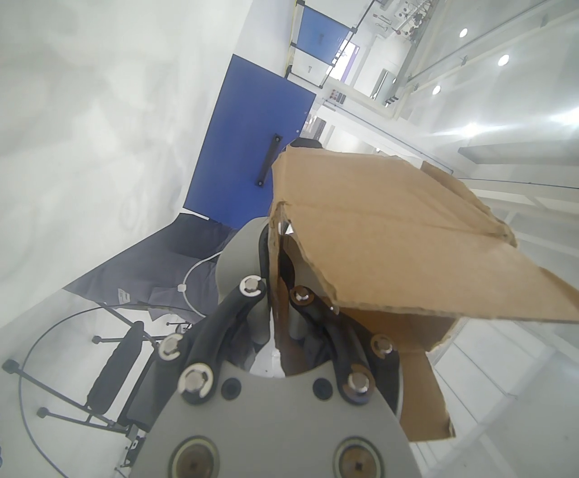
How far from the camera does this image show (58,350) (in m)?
1.210

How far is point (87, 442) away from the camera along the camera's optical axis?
1.796 meters

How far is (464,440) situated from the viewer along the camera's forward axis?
386.0 cm

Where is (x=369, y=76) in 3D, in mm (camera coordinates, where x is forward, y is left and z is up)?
(5490, -2311, 4267)

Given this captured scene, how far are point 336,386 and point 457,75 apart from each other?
7158mm

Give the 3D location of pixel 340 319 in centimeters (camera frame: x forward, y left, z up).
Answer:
(8.3, -2.3, -3.1)

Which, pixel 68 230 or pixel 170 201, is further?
pixel 170 201

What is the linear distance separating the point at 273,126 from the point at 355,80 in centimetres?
661.3

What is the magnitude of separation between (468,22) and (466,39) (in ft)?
1.103

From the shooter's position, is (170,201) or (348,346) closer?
(348,346)

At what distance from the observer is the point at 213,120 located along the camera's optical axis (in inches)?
21.06

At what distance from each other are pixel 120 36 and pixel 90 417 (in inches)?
68.33

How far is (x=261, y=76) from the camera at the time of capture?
51.7 cm

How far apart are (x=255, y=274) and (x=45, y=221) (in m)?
0.190

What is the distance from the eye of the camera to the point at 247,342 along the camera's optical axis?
8.6cm

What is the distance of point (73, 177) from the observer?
0.176m

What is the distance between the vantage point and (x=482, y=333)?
167.29 inches

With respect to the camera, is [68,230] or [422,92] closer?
[68,230]

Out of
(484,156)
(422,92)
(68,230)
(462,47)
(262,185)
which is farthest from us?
(422,92)

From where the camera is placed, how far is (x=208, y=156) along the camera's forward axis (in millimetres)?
555

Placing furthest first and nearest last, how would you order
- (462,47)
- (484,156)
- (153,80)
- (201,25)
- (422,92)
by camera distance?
(422,92) > (484,156) > (462,47) > (201,25) > (153,80)

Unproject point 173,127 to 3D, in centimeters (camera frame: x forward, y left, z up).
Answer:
(31.0, 15.7, 16.3)

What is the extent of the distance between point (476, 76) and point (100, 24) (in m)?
6.781
